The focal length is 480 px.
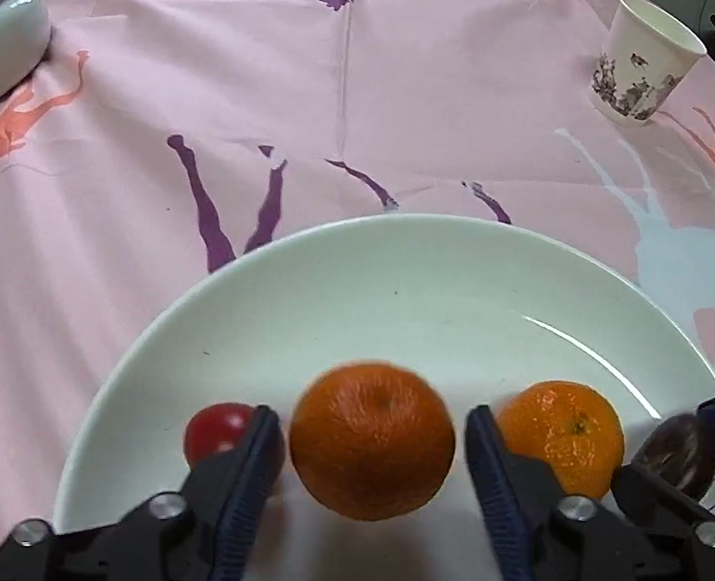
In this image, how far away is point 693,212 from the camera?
24.9cm

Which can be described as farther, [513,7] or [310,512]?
[513,7]

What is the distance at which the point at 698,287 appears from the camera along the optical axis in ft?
0.718

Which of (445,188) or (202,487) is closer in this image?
(202,487)

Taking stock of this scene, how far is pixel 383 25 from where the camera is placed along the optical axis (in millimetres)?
325

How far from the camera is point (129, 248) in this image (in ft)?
0.668

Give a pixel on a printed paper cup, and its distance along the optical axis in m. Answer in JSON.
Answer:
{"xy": [646, 61], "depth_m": 0.247}

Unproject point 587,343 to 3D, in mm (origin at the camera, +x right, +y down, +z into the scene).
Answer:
(95, 22, 182)

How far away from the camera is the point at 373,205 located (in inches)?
8.59

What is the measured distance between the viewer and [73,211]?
211mm

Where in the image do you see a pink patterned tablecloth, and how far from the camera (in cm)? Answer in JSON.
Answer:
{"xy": [292, 72], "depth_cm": 28.5}

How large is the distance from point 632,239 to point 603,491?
0.521 feet

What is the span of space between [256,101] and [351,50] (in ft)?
0.281

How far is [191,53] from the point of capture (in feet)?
0.948

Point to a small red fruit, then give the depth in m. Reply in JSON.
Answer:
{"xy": [215, 432], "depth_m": 0.134}

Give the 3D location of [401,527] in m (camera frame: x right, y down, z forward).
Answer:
(0.015, 0.081, 0.148)

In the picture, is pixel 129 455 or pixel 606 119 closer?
pixel 129 455

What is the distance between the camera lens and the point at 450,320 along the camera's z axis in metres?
0.184

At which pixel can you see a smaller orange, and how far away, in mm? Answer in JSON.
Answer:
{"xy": [561, 438], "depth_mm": 131}

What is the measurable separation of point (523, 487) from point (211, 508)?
0.194 feet

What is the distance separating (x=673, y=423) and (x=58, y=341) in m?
0.238

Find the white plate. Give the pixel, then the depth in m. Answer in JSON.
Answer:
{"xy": [432, 267], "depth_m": 0.184}

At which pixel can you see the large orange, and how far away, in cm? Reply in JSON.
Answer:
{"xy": [372, 440], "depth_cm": 10.3}
